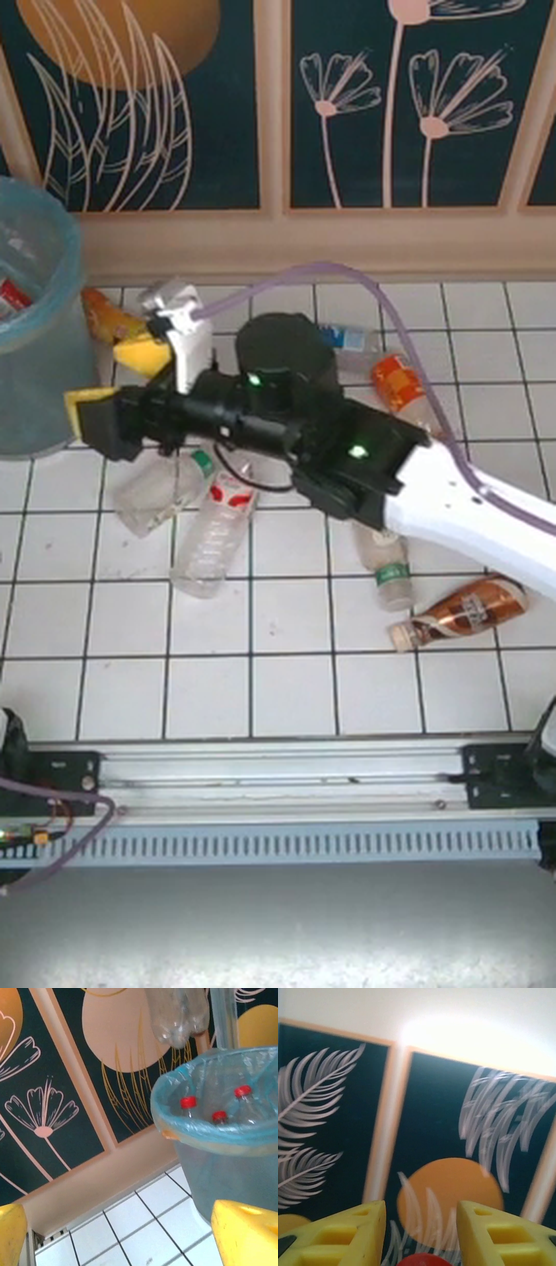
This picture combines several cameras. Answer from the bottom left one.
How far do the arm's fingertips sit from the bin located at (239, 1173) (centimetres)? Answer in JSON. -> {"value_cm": 28.0}
